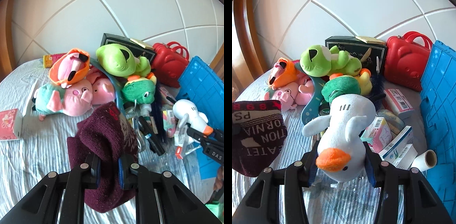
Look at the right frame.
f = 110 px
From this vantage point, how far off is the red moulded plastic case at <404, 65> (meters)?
about 0.377 m

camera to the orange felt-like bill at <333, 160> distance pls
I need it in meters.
about 0.071 m

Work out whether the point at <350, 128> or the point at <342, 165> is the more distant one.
the point at <350, 128>

